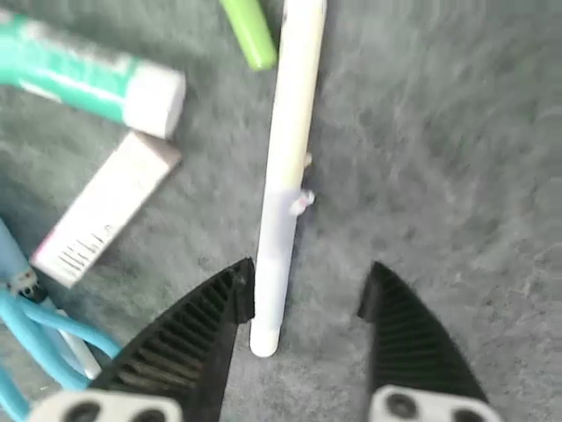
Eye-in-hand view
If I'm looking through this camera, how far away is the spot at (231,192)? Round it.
Around 14cm.
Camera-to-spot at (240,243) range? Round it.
Around 15cm.
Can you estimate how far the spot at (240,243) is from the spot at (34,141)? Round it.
Around 8cm.
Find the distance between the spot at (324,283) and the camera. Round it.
Around 15cm.
